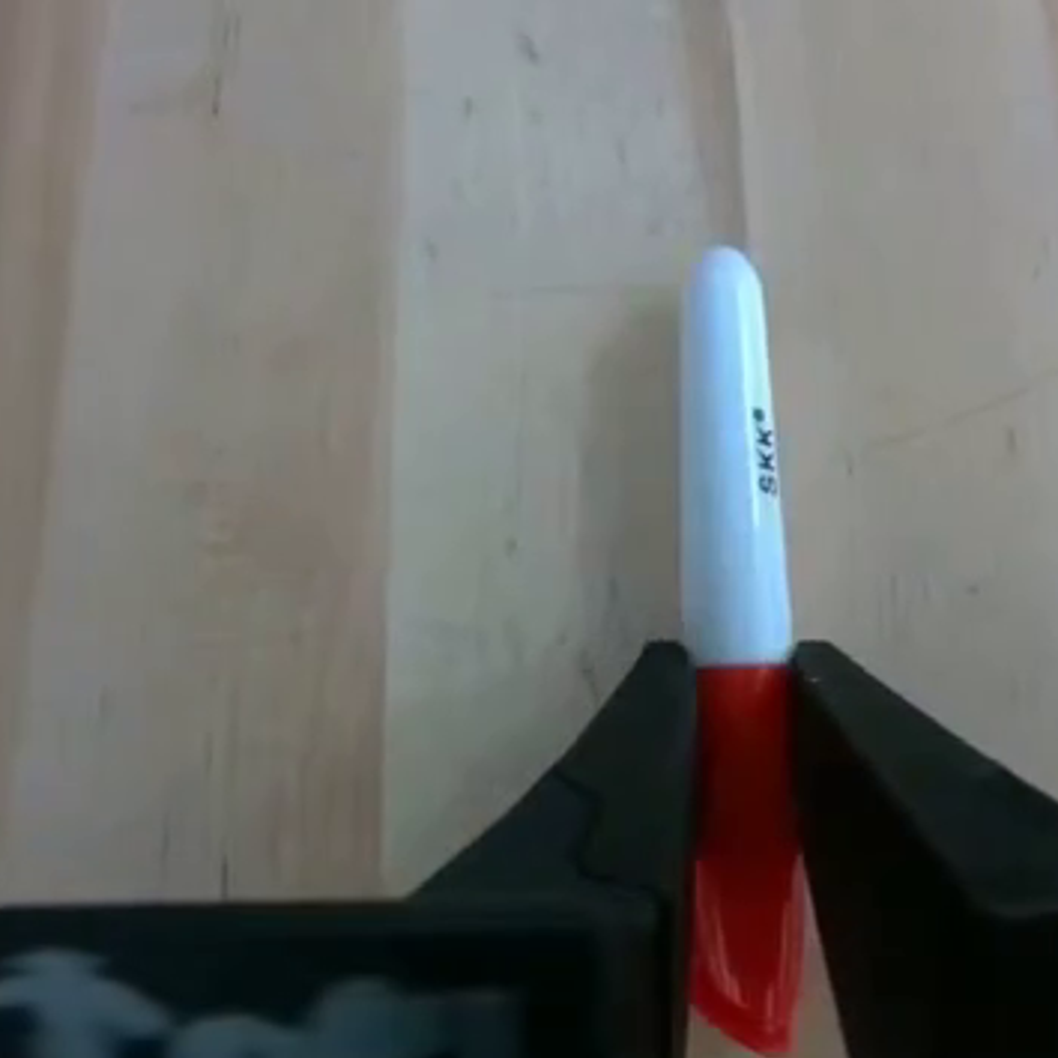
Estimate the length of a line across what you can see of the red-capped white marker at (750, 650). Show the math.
True span: about 1.0 cm
Edge pixels: (692, 652), (791, 650)
Apparent span = sqrt((791 - 692)^2 + (652 - 650)^2) = 99 px
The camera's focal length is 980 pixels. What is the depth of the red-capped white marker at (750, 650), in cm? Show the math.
Distance from the camera = focal length * true span / apparent span = 980 * 1.0 / 99 = 9.9 cm
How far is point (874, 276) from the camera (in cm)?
11.3
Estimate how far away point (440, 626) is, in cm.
10.5
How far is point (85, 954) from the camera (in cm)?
3.5
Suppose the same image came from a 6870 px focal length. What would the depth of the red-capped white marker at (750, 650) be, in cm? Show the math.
Distance from the camera = focal length * true span / apparent span = 6870 * 1.0 / 99 = 69.4 cm
